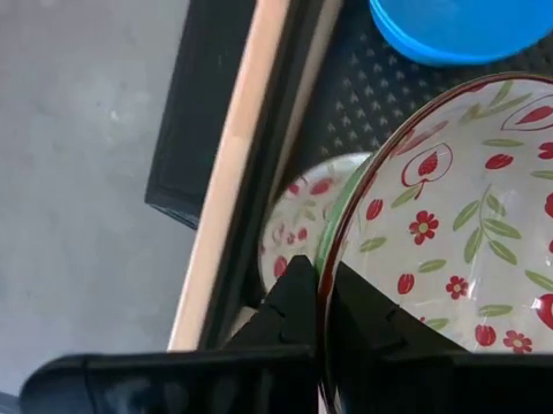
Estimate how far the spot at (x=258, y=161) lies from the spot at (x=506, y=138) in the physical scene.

6.1 inches

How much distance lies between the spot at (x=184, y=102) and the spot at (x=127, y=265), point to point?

27.8 inches

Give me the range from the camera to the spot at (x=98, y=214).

44.9 inches

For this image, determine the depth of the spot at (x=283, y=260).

8.7 inches

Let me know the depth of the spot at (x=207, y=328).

10.3 inches

